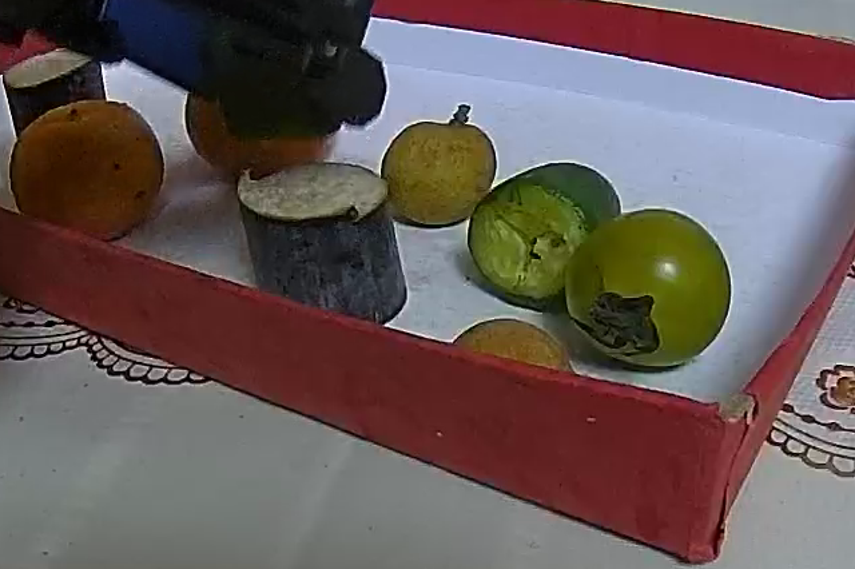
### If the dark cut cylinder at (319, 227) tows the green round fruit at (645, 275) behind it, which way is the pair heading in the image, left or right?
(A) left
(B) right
(A) left

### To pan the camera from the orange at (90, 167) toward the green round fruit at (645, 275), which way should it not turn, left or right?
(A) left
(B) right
(A) left

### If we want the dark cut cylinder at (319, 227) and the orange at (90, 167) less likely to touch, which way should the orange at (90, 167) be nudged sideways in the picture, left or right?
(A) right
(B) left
(B) left

